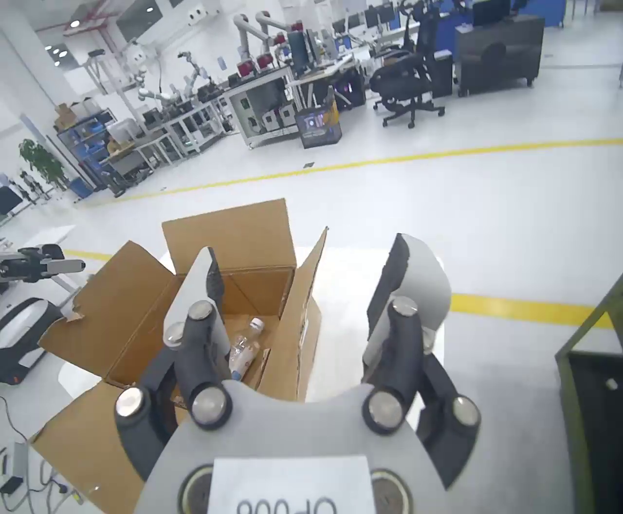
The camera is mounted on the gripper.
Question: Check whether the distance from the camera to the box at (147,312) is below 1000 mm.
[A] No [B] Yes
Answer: B

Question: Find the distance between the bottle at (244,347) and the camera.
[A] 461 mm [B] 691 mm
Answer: A

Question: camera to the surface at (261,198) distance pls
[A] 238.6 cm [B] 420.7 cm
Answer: A

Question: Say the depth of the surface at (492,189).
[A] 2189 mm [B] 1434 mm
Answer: B

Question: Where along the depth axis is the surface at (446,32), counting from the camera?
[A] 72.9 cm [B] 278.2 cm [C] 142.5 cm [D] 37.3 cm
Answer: B

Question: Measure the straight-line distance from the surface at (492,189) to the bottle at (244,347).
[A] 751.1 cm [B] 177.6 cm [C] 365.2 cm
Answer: B

